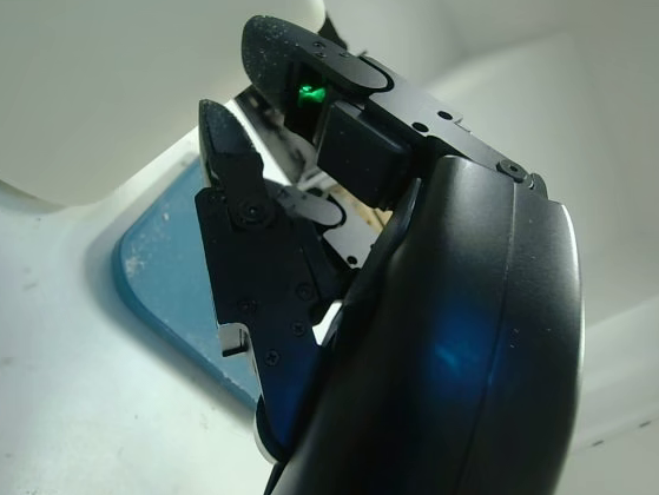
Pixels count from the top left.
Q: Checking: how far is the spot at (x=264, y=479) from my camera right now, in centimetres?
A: 22.3 centimetres
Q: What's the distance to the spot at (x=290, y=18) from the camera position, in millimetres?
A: 143 millimetres
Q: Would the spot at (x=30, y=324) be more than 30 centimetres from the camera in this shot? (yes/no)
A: No
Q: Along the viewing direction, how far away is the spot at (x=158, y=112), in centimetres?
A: 15.9 centimetres
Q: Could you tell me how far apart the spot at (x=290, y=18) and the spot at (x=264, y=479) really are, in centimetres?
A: 25.2 centimetres
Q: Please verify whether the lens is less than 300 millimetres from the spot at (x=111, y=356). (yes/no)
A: Yes
